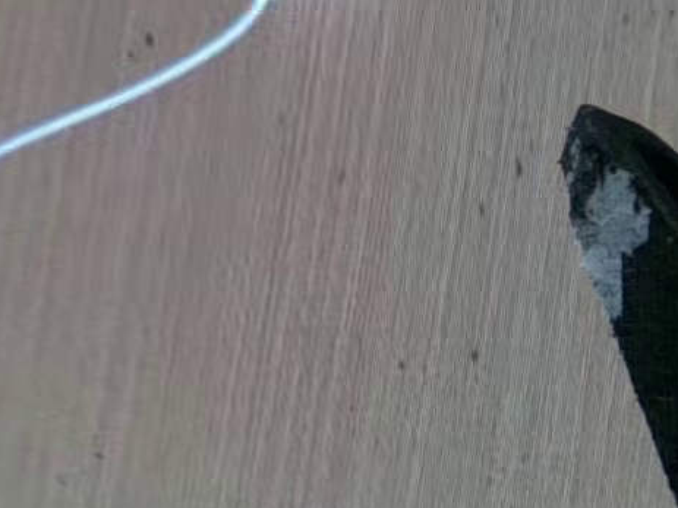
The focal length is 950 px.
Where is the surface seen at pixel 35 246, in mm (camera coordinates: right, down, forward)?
(-83, -2, 251)

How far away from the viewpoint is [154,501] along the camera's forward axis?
24.5cm

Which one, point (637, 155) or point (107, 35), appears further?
point (107, 35)

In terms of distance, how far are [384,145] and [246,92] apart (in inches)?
1.47

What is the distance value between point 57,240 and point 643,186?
0.171m

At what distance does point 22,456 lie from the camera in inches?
9.89

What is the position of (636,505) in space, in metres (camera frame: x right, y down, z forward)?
(0.063, 0.055, 0.228)

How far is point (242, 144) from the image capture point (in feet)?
0.790

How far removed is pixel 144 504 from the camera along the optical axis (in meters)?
0.245

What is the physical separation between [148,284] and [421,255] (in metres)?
0.070

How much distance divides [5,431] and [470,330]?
126 millimetres

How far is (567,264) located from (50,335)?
0.131m

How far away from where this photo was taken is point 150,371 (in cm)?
24.5

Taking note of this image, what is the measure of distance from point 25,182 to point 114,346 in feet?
0.170

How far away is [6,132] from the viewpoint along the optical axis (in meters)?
0.252

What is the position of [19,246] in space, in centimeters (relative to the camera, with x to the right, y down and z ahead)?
(-8.8, -0.2, 25.1)

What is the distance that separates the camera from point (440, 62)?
0.232m

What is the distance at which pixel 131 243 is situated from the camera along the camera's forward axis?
0.246 m

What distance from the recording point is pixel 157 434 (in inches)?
9.63

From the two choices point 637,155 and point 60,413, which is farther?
point 60,413

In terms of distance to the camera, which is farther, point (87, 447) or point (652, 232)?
point (87, 447)
